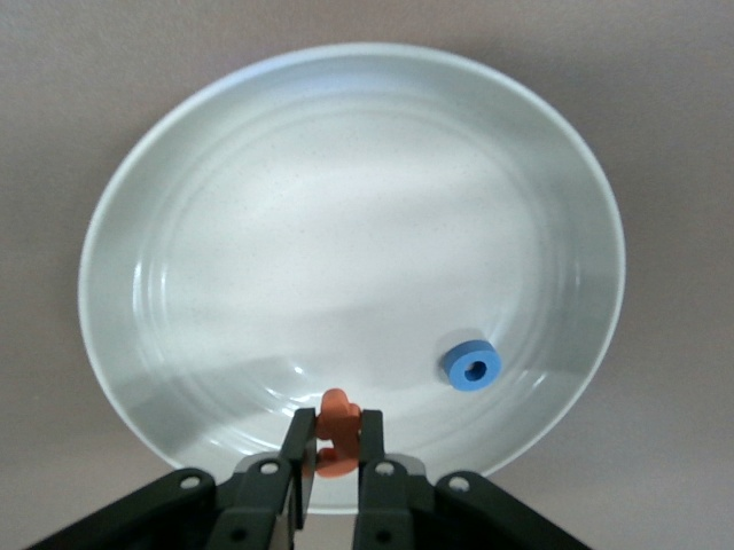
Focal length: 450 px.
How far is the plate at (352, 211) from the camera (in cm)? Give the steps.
Actual span ≈ 18.4 cm
Opposite edges: (80, 263), (623, 260)
Span in the image = √((623 − 80)² + (263 − 260)²) = 543 px
Distance from the camera = focal length × actual span ÷ span in the image = 450 × 18.4 ÷ 543 = 15.2 cm
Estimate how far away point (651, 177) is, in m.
0.176
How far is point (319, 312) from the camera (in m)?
0.181
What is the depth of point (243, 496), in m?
0.107
